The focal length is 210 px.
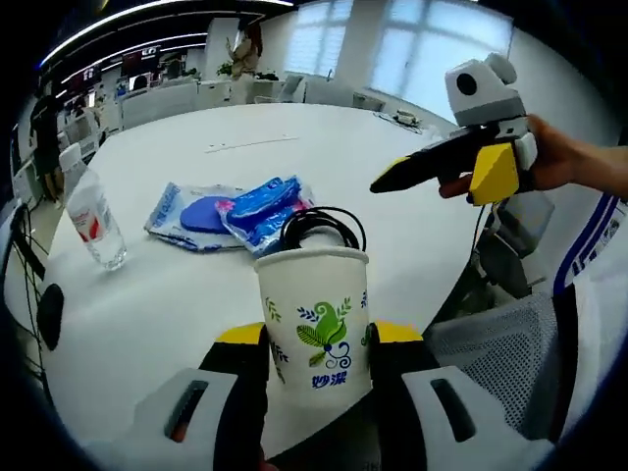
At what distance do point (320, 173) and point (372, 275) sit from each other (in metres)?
0.269

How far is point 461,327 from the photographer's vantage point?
0.183m

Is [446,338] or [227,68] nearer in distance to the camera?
[446,338]

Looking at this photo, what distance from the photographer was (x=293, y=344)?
0.280 ft

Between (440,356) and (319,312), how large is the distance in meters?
0.203

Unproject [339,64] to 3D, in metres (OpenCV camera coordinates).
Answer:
(0.300, -2.684, 2.457)

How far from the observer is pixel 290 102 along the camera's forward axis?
234.8cm

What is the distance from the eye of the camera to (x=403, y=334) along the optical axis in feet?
0.284

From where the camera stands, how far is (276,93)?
2692 millimetres

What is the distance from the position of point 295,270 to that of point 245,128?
2.220 feet

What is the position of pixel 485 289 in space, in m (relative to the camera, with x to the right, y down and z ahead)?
(1.196, 0.404, 1.109)

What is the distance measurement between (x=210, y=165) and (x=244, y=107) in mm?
684

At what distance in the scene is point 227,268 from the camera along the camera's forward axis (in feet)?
0.763

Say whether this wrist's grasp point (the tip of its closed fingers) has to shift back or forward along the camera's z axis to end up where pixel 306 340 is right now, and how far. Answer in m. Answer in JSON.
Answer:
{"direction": "back", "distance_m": 0.040}

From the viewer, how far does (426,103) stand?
1873mm

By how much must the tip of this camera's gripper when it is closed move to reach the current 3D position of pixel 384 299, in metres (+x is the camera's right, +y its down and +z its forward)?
(0.083, 0.032, 0.120)

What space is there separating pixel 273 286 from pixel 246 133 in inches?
23.86

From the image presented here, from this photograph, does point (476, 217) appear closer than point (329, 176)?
No

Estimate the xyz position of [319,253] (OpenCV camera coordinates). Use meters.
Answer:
(0.000, 0.009, 0.094)

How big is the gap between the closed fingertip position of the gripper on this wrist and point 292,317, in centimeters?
4.0

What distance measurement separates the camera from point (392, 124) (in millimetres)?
1206

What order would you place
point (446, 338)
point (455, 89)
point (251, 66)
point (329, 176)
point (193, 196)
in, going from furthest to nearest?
point (251, 66) > point (329, 176) > point (193, 196) > point (446, 338) > point (455, 89)

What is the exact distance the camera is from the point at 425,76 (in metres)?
1.696

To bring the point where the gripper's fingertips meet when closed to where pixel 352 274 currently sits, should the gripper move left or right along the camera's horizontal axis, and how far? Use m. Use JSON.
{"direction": "right", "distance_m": 0.018}

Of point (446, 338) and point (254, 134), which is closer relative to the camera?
point (446, 338)

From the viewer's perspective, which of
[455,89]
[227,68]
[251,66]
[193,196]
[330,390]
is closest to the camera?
[330,390]
